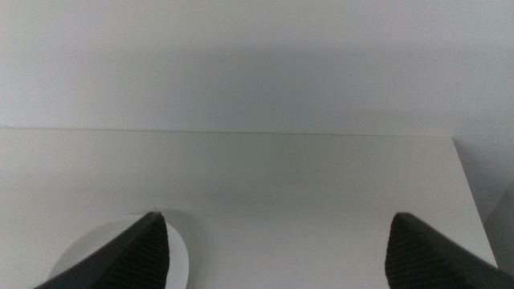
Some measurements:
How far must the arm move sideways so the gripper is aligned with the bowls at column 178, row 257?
left 11.4 centimetres
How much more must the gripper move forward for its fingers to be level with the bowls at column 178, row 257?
31.8 centimetres
